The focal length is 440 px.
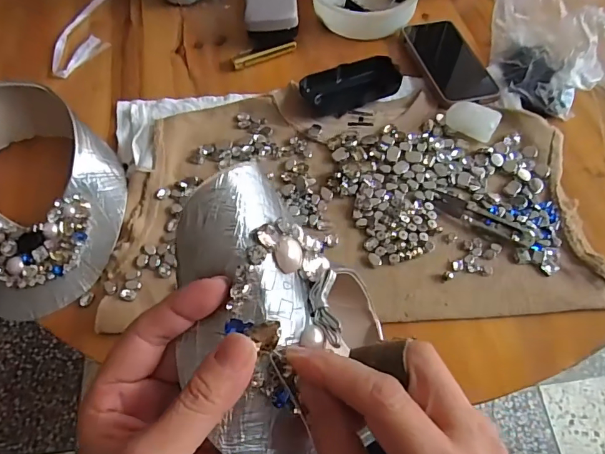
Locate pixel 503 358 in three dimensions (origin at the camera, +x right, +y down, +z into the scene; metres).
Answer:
(0.174, 0.114, 0.361)

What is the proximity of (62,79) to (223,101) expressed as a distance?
20.0 cm

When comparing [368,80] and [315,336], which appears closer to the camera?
[315,336]

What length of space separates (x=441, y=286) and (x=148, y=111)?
1.212ft

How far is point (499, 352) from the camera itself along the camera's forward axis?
0.363 meters

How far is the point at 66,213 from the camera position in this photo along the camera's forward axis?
1.364ft

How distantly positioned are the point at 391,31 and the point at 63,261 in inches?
17.84

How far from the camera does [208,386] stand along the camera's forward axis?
16.9 cm

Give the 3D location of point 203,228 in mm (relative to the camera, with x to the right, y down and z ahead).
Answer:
(-43, 1, 193)

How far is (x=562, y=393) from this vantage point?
0.996 m

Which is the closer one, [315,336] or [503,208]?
[315,336]

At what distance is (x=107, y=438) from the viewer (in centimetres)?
17.4

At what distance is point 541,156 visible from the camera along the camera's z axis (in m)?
0.450

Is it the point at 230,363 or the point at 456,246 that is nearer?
the point at 230,363

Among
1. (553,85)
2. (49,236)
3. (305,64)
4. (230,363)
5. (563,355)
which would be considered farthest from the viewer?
(305,64)

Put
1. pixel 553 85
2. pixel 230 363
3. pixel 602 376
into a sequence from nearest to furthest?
1. pixel 230 363
2. pixel 553 85
3. pixel 602 376

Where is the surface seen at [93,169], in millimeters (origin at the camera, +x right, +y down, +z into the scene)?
(-201, -54, 436)

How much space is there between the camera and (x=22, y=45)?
57.4 cm

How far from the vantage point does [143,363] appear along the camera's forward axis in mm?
191

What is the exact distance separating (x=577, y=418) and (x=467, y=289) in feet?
2.833

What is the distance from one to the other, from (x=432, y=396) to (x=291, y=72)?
18.32 inches

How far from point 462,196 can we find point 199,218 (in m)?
0.320

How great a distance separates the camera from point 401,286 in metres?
0.392
